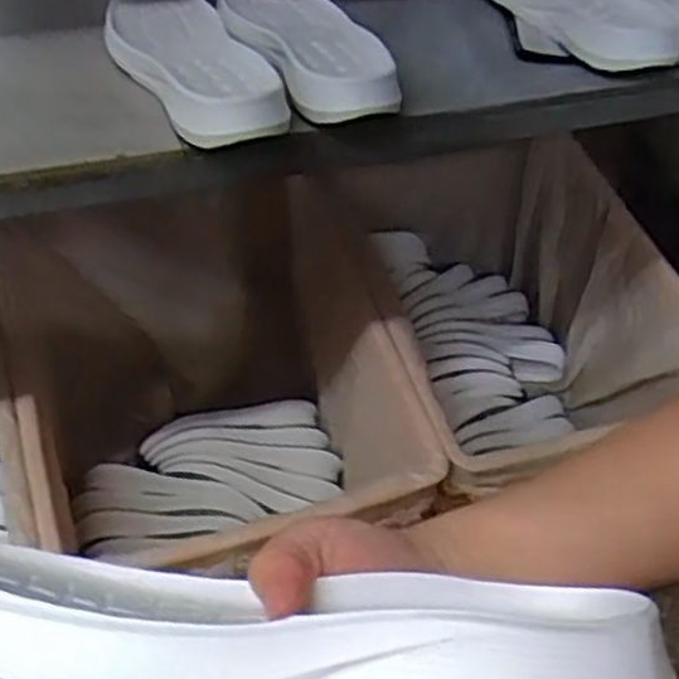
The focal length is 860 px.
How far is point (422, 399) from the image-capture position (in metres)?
1.039

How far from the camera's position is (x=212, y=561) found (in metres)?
0.911

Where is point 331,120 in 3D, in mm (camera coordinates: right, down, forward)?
(-6, -173, 678)

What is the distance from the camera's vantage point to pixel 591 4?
0.803 meters

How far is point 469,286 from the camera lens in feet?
5.174

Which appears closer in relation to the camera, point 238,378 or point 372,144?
point 372,144

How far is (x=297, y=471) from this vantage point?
1.305 meters

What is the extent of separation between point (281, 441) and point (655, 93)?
2.482 feet

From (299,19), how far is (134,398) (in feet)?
2.362

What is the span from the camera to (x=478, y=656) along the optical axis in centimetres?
25.5

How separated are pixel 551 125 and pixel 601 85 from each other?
0.055 m

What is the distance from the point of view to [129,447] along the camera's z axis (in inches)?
52.90

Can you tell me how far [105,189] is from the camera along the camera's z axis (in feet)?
2.157

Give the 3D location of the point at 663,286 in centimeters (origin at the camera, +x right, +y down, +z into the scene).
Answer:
(48.0, -7.8, 127.6)

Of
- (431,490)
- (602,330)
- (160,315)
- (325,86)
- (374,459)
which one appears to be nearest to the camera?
(325,86)

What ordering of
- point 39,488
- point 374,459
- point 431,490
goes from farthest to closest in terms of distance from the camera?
point 374,459
point 431,490
point 39,488

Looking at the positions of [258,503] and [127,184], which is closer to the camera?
[127,184]

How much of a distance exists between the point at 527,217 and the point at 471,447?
0.396 meters

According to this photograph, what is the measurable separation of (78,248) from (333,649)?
103.1 centimetres

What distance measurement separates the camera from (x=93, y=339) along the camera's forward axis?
127.2 centimetres

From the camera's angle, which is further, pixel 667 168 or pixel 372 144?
pixel 667 168

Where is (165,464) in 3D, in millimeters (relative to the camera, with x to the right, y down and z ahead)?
(-260, 187, 1281)

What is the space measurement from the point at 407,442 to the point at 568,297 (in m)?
0.752
